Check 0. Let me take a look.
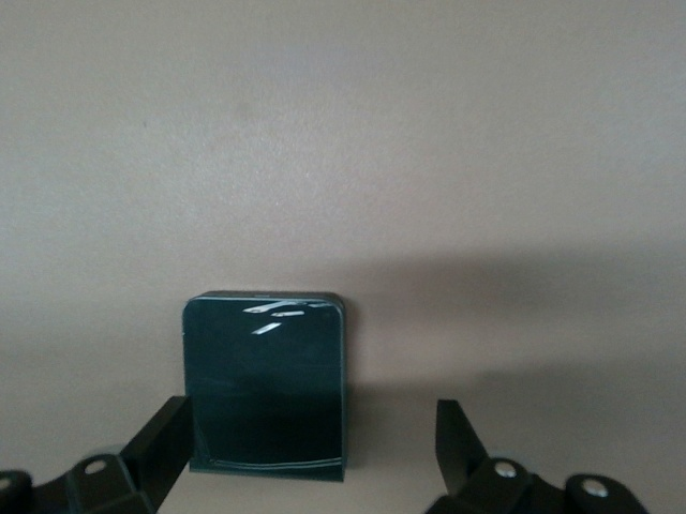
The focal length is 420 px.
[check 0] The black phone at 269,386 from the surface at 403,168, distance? 114 mm
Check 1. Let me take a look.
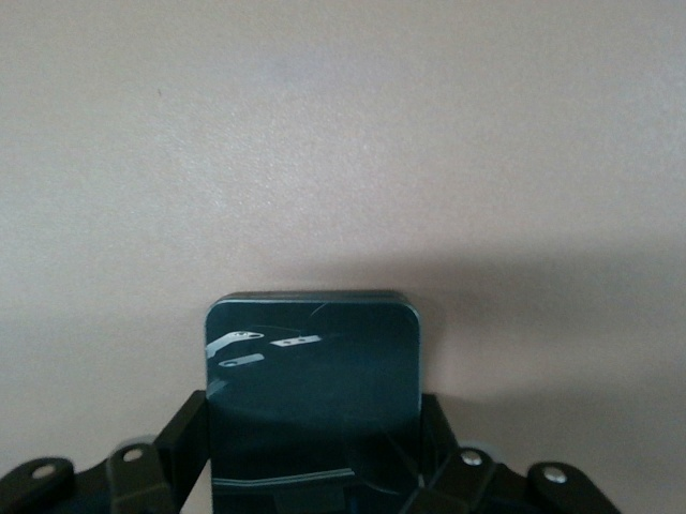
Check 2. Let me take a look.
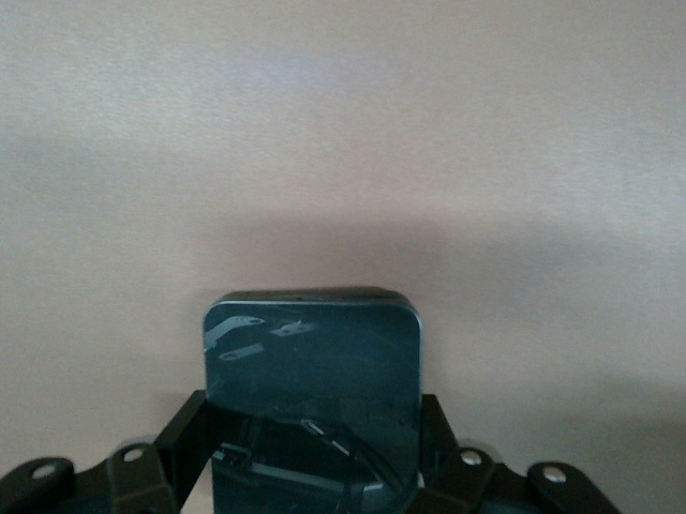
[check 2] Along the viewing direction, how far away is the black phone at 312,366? 136 mm
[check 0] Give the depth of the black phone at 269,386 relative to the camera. 185 mm
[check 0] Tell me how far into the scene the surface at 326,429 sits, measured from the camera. 181 mm
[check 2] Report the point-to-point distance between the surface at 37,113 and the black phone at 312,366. 125 mm
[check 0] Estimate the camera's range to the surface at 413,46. 179 mm
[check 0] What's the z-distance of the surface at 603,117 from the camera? 173 mm
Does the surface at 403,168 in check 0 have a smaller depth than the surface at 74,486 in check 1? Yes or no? no
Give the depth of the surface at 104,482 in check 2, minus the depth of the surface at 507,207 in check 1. -43 mm
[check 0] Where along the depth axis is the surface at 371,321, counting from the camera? 190 mm
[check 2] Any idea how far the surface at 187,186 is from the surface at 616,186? 150 mm
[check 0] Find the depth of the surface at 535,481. 106 mm
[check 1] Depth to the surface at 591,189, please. 141 mm
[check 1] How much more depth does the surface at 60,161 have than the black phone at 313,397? 26 mm
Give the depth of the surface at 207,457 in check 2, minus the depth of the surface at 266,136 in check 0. -42 mm
